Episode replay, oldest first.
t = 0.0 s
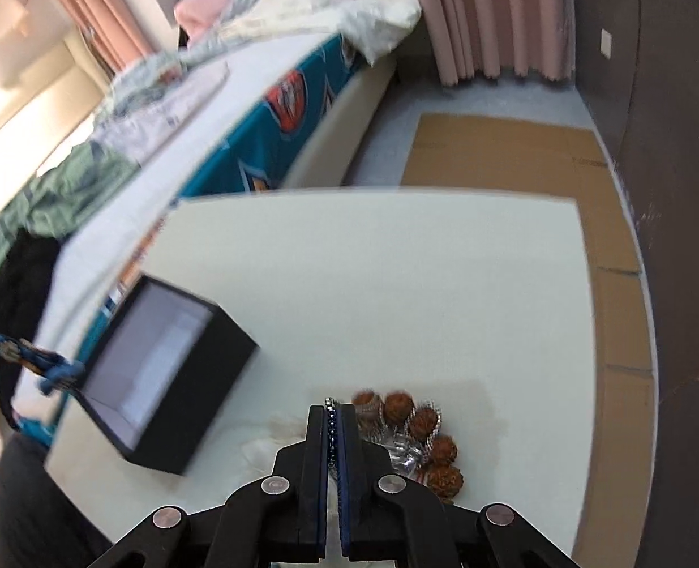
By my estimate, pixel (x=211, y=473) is 198 millimeters from the camera.
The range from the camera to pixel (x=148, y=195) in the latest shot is 461 millimeters.
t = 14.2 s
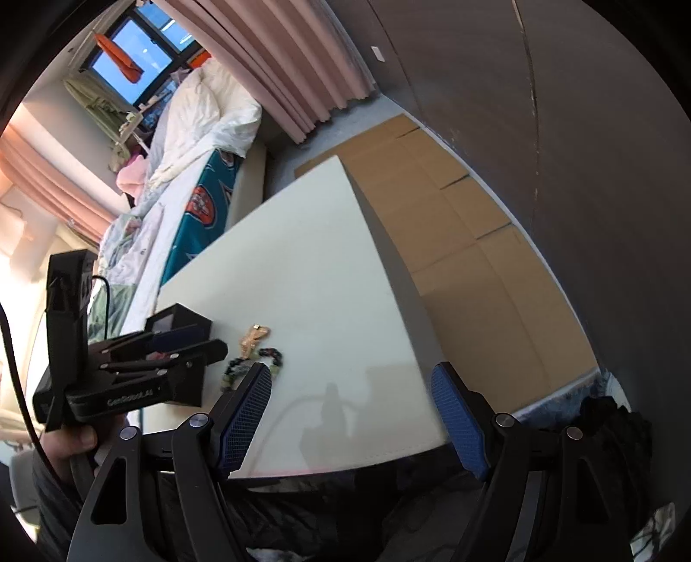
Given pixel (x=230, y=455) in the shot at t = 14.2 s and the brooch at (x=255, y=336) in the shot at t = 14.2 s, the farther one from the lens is the brooch at (x=255, y=336) in the shot at t = 14.2 s.
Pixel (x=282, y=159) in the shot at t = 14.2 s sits 1489 millimeters from the camera.
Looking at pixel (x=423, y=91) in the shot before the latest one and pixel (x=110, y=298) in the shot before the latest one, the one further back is pixel (x=423, y=91) in the shot before the latest one.
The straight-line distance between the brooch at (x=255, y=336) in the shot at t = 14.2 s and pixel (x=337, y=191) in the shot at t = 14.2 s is 190 millimeters.
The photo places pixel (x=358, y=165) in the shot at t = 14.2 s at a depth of 1091 millimeters.
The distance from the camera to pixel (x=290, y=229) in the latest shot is 315 millimeters.
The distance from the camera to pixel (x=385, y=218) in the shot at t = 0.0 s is 294 millimeters.
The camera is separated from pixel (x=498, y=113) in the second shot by 422 millimeters.
